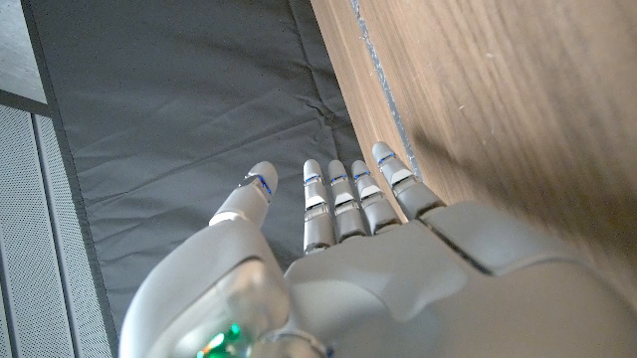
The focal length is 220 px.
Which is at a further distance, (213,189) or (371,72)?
(213,189)

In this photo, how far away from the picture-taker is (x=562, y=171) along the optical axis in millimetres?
71

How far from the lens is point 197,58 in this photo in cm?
50.3

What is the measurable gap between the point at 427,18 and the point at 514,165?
3.02 inches

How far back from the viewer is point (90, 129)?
1.852ft

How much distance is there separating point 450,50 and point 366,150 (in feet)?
0.930

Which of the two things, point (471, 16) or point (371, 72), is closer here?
point (471, 16)

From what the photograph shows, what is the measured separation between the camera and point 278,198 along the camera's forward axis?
49.6cm

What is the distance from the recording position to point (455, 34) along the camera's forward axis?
9.6 cm

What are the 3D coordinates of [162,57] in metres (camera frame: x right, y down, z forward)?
(-0.352, -0.274, 0.517)

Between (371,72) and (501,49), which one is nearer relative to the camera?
(501,49)

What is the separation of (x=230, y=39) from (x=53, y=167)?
1.268m

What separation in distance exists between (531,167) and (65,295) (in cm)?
168.9

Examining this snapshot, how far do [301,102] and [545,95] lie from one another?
0.433 metres

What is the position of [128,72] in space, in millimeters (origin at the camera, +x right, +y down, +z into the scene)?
(-445, -250, 534)

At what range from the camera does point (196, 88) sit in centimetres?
50.7

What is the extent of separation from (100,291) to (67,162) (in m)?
0.327

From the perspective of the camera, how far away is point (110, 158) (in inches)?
22.00

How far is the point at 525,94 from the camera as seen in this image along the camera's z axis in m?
0.075

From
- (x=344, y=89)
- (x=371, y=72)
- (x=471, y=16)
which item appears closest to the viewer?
(x=471, y=16)

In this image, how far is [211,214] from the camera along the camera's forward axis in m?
0.523

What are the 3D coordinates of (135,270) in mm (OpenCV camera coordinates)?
(-457, 204, 570)

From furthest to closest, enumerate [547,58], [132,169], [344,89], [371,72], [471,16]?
1. [132,169]
2. [344,89]
3. [371,72]
4. [471,16]
5. [547,58]
